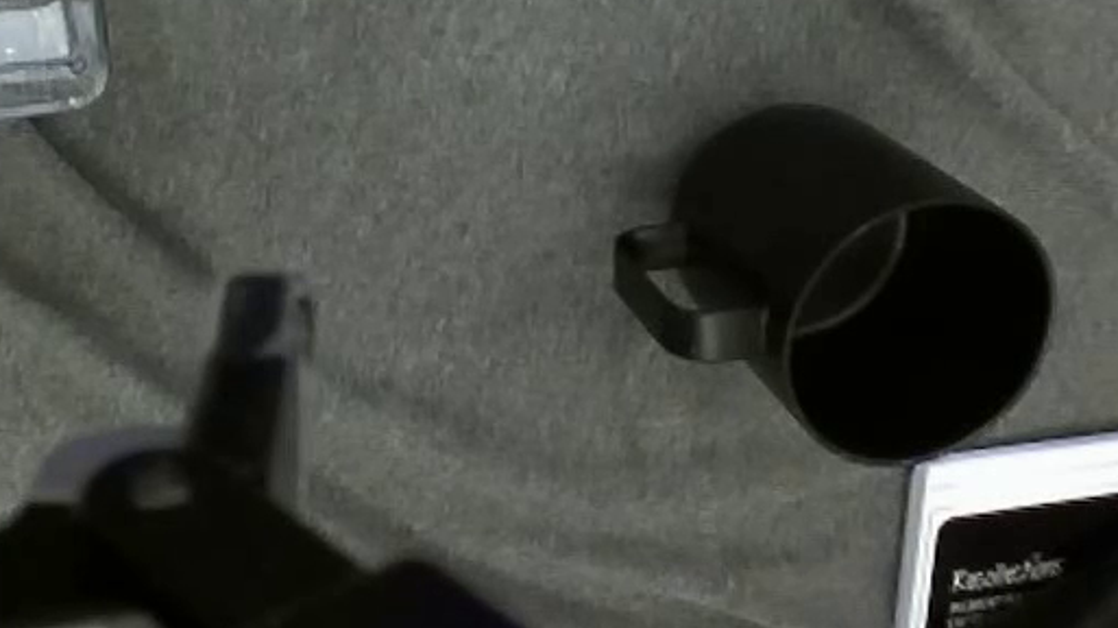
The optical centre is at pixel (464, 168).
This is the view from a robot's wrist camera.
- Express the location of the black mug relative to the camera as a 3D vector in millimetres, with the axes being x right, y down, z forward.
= [104, 15, 466]
